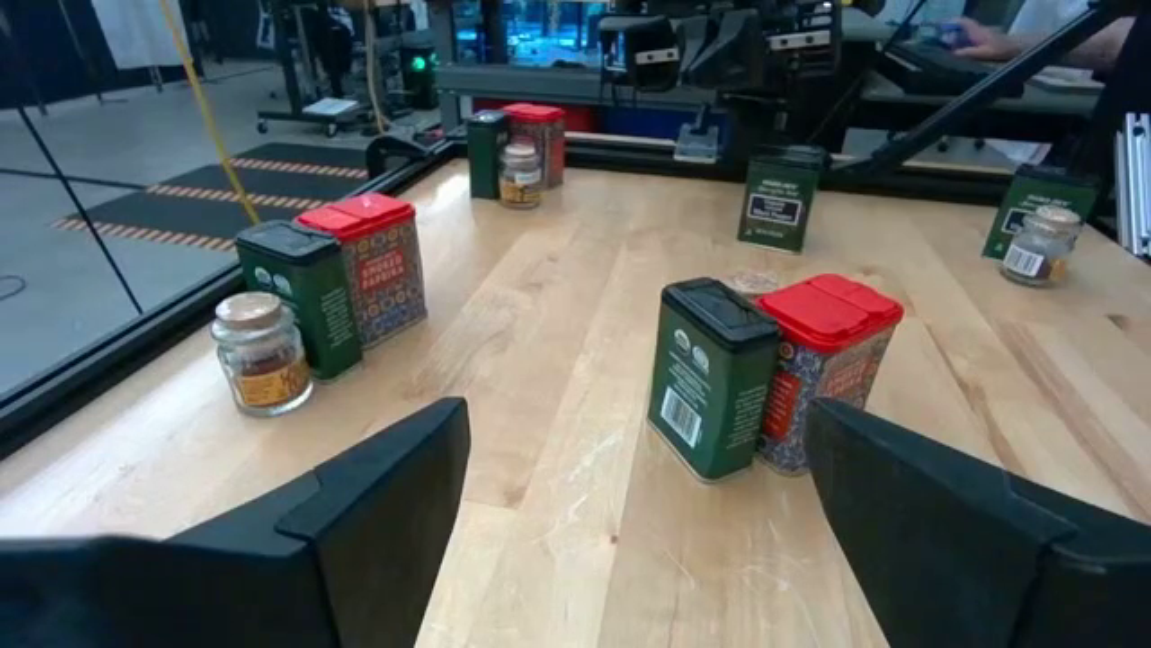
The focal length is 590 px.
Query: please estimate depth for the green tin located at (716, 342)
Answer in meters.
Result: 0.251 meters
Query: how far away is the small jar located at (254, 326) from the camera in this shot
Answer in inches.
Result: 11.6 inches
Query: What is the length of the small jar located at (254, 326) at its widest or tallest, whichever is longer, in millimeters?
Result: 66 millimeters
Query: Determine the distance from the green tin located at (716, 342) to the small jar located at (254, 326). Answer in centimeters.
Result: 22.8 centimeters
